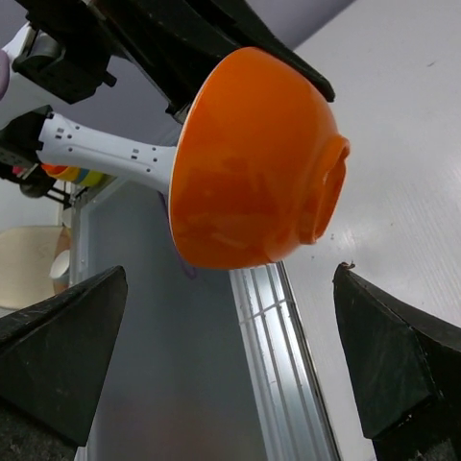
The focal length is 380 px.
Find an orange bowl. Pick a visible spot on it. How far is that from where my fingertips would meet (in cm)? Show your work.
Where the fingertips would meet: pixel (228, 275), depth ≈ 14.9 cm
Orange bowl: pixel (257, 173), depth ≈ 15.4 cm
Ahead = object depth − fingertip depth = 15.4 − 14.9 = 0.5 cm
Right of the fingertips ≈ 1.2 cm
Down from the fingertips ≈ -4.1 cm
Distance = √(ahead² + right² + down²) = √(0.5² + 1.2² + (-4.1)²) = 4.3 cm
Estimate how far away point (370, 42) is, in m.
0.611
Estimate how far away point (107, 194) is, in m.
0.992
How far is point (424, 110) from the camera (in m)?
0.515
